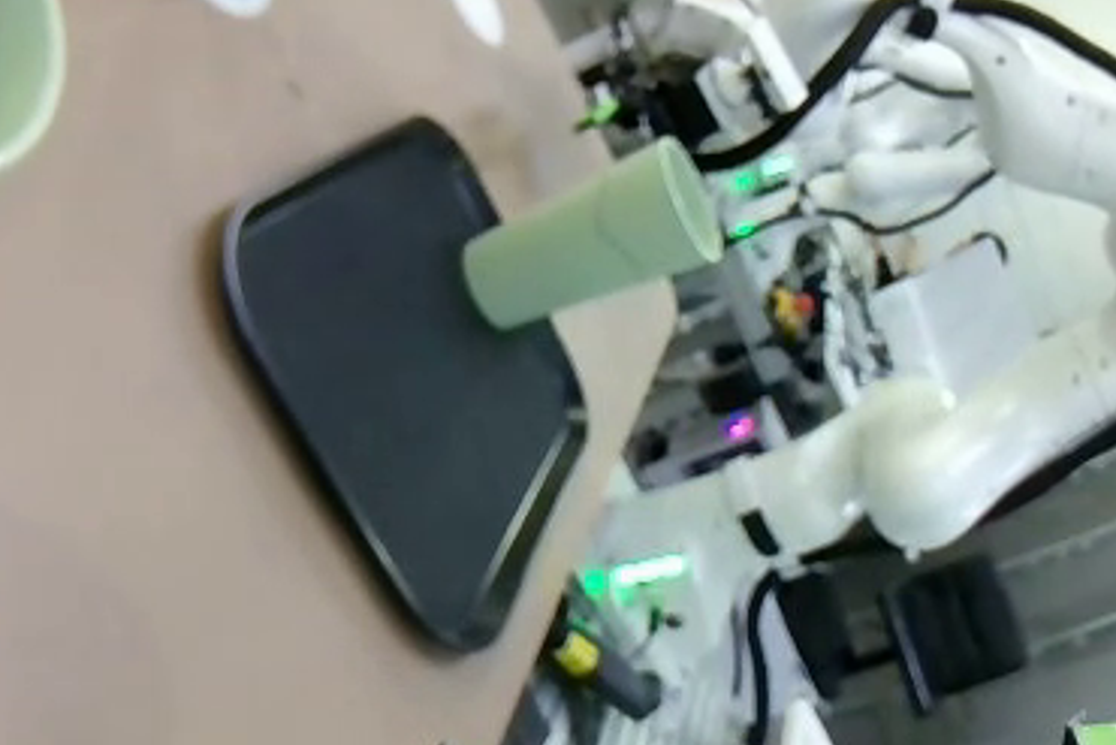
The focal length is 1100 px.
How wide must the gripper open to fit around the cup at (631, 227), in inches? Return JSON.

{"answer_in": 2.8}

Where along the depth axis is the cup at (631, 227), counting from the camera, in inches? Return JSON.

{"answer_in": 27.0}

What is the length of the cup at (631, 227) at its widest or tallest, whichever is longer, in inches? Return JSON.

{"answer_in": 6.8}

